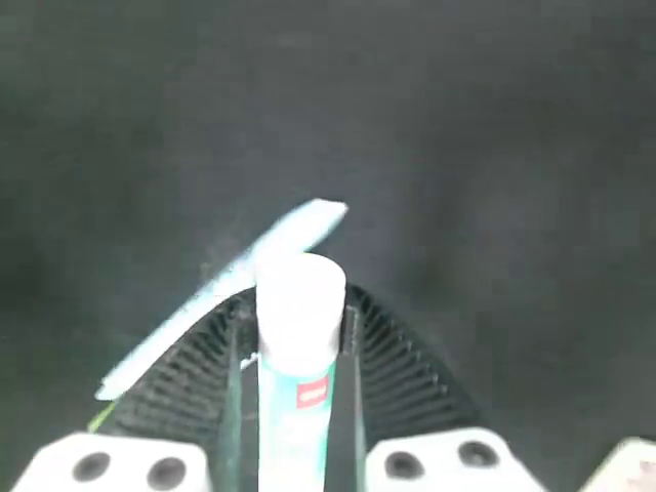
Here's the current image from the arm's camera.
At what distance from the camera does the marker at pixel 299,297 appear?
about 4.6 inches
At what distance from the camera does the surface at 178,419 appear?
about 3.3 inches
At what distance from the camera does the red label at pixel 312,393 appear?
about 5.0 inches
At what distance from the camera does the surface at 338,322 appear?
about 4.8 inches
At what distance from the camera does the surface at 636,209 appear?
about 7.7 inches
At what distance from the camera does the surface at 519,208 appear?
about 7.7 inches
